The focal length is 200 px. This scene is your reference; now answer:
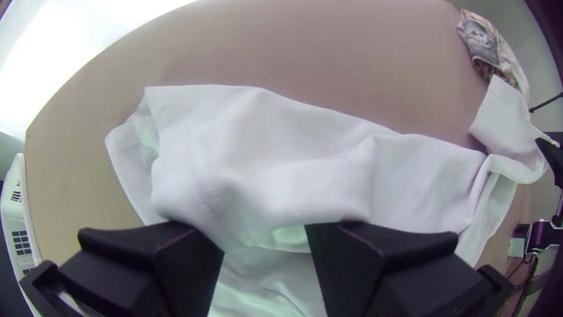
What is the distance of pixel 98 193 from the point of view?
0.553 ft

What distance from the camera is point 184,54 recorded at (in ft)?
0.64

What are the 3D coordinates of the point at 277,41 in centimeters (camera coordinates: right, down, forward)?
(1.2, -13.5, 19.8)

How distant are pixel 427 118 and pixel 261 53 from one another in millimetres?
216

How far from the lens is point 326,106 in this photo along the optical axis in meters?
0.19

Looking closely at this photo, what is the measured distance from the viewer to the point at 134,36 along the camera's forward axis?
20.2cm

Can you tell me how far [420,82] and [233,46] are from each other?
24.5cm

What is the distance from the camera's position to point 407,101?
7.56 inches

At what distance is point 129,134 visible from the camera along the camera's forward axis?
0.17m

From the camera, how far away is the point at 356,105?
188mm

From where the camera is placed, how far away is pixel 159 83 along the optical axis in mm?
189

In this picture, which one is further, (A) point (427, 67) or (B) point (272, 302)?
(A) point (427, 67)

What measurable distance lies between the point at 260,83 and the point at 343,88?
0.09 metres

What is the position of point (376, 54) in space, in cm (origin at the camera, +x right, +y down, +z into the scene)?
(13.7, -13.5, 20.1)

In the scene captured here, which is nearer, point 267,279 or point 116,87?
point 267,279

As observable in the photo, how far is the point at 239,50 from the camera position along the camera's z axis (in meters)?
0.20

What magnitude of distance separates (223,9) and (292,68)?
13.4 cm

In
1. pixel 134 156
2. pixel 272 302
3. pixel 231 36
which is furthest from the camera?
pixel 231 36

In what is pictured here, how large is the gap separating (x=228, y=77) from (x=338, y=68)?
0.12 metres

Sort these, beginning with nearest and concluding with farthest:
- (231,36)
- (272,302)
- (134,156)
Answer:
(272,302)
(134,156)
(231,36)

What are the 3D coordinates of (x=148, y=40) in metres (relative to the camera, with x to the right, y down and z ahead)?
(-0.158, -0.163, 0.199)

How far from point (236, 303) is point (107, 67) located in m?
0.33

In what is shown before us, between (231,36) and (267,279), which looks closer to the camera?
(267,279)
